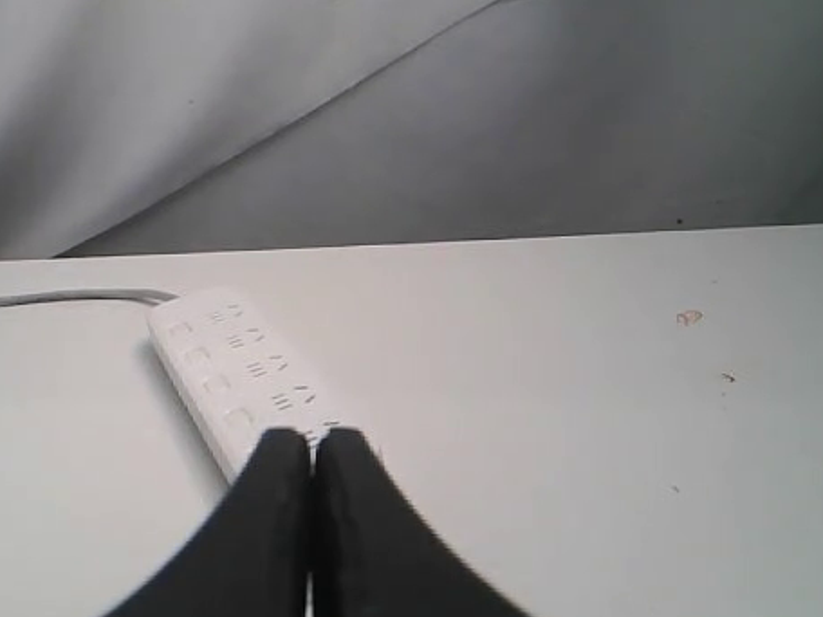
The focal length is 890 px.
Q1. To grab the power strip seen at column 242, row 385, do I steer left or right? Tell me briefly.
A1. Left, no doubt.

Q2. What's the forward offset of the power strip seen at column 242, row 385 from the fingertips along the tool axis? No need to be exact. Tell me briefly.
A2. 14 inches along the approach axis.

